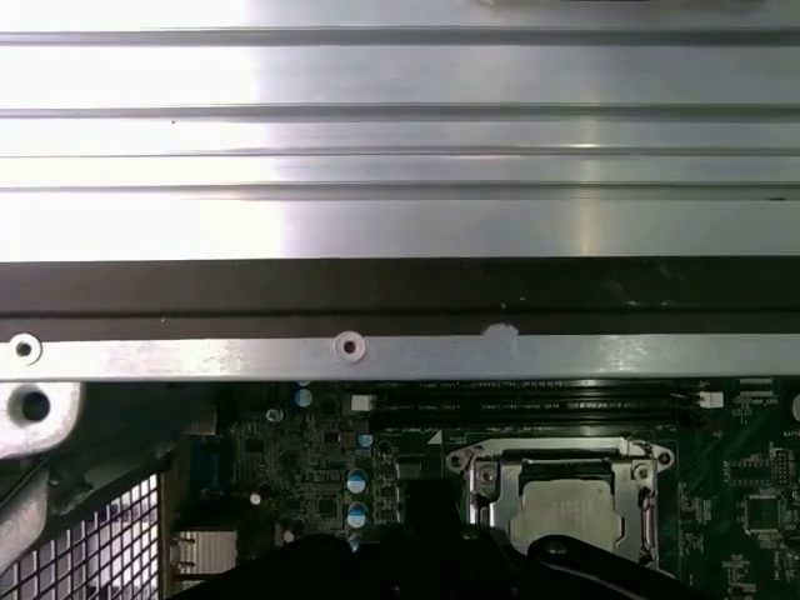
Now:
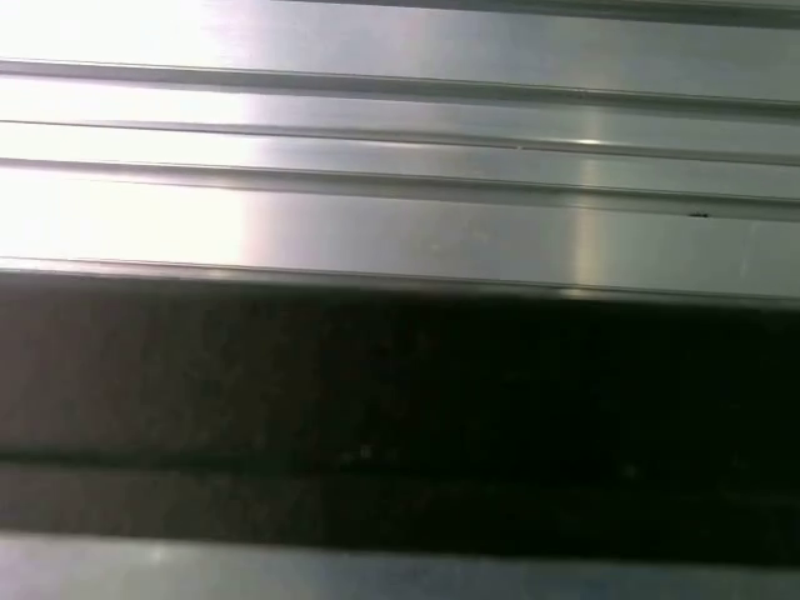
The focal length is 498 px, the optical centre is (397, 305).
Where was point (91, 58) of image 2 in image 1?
[293, 100]
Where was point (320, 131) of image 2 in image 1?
[479, 150]
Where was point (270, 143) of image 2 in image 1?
[439, 161]
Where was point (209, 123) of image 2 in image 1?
[390, 147]
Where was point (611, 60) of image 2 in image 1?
[706, 80]
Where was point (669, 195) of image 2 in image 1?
[754, 185]
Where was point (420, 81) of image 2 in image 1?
[556, 106]
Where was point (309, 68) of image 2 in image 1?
[468, 99]
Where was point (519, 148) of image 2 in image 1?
[635, 154]
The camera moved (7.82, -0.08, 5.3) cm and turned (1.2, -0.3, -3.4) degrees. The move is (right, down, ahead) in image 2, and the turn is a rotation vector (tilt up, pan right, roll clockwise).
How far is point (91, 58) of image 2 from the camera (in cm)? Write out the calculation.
Same point in image 1: (293, 100)
Lens distortion: small
Corrected for the turn = (293, 100) rotated by (-1.2, 0.3, 3.4) degrees = (308, 107)
Parallax in x = 308 - 91 = 217 px
Pixels from centre = 308 - 397 = -89 px
Depth = (focal length * move right - pixels from centre * move ahead) / parallax = (498 * 7.82 - (-89) * 5.3) / 217 = (3894.36 - (-471.7)) / 217 = 4366.06 / 217 = 20.1 cm
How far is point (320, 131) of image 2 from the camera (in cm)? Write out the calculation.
Same point in image 1: (479, 150)
Lens distortion: small
Corrected for the turn = (479, 150) rotated by (-1.2, 0.3, 3.4) degrees = (490, 166)
Parallax in x = 490 - 320 = 170 px
Pixels from centre = 490 - 397 = 93 px
Depth = (focal length * move right - pixels from centre * move ahead) / parallax = (498 * 7.82 - 93 * 5.3) / 170 = (3894.36 - 492.9) / 170 = 3401.46 / 170 = 20.0 cm
